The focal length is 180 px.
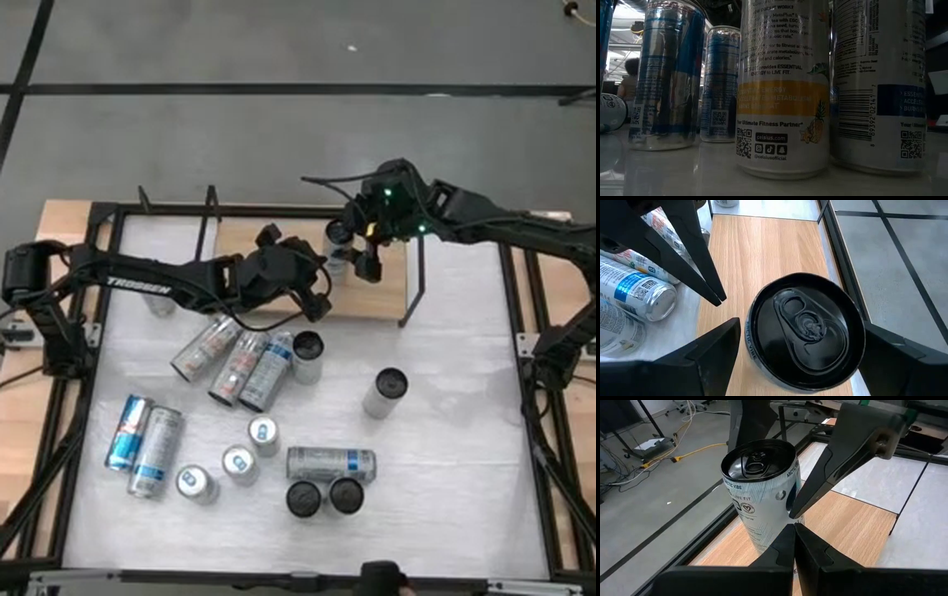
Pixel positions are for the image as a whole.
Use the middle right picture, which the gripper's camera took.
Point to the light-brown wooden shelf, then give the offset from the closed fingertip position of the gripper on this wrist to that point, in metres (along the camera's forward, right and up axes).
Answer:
(763, 254), offset (0.182, -0.028, 0.089)

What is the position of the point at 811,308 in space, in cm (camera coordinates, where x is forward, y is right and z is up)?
(8.3, 1.8, -0.5)

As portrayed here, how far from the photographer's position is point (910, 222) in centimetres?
189.5

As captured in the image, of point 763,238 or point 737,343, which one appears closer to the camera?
point 737,343

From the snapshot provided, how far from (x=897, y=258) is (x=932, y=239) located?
57.1cm

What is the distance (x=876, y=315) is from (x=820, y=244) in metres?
1.219

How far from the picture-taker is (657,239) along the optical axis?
0.088 metres

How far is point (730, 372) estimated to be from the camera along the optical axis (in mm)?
92

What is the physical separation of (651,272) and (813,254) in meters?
0.253

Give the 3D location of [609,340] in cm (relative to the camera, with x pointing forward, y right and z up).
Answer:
(19.8, -18.4, -4.8)

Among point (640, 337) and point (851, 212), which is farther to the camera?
point (851, 212)

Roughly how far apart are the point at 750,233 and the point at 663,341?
220 millimetres

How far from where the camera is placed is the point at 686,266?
94mm

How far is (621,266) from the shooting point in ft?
0.800

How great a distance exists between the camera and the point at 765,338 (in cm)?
7.9

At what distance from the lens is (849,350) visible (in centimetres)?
7.8

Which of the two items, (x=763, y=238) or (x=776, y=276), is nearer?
(x=776, y=276)

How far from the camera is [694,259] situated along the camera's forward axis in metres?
0.096
